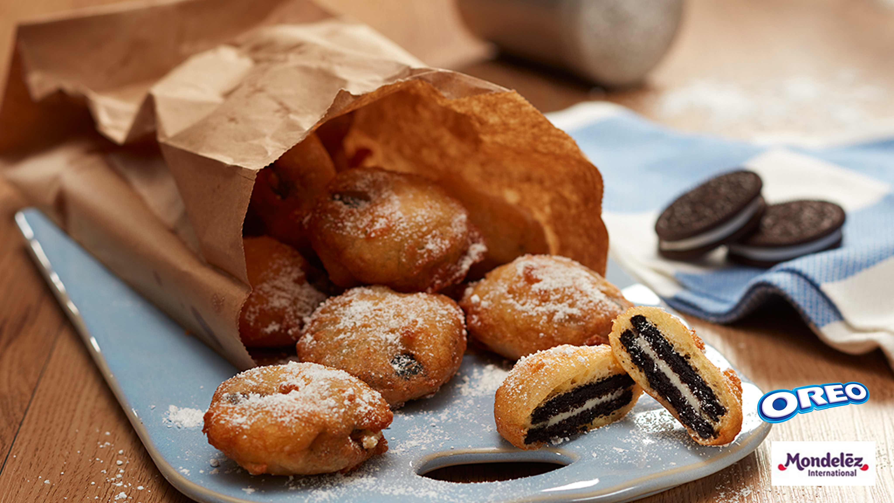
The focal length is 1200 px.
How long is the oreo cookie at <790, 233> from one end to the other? Measured along its longest side, the oreo cookie at <790, 233> is about 4.6cm.
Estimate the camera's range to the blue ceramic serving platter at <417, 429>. The distance from the camera to the blue ceramic serving platter at <417, 429> is 34.4cm.
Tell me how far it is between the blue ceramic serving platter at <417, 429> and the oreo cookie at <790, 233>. distance from the blue ceramic serving platter at <417, 429> to the oreo cookie at <790, 233> is roughly 17.9cm
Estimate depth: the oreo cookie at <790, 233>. The estimated depth of the oreo cookie at <790, 233> from the camera is 44.6cm.
